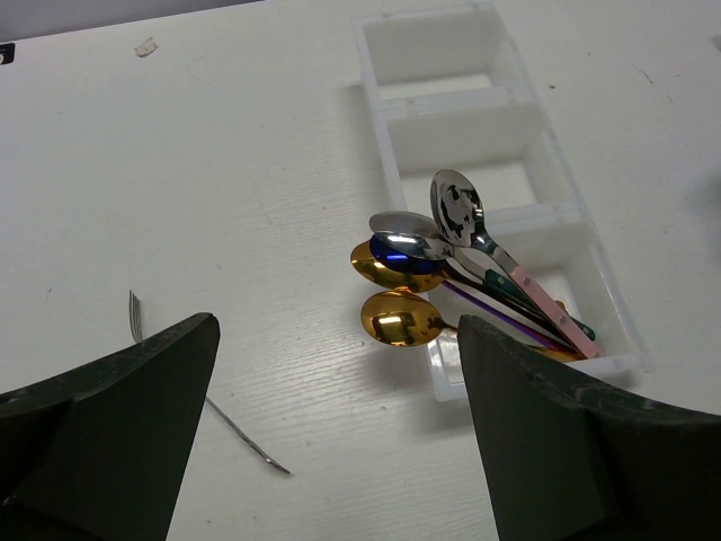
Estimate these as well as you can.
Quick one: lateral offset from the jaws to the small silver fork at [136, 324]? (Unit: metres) Left by 0.183 m
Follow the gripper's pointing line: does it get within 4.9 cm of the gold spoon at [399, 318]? No
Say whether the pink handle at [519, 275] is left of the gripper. No
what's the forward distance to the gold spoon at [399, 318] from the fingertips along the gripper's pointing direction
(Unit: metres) 0.080 m
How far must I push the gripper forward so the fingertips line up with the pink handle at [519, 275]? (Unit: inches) 4.9 in
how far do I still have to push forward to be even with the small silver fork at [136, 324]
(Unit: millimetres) 126 mm
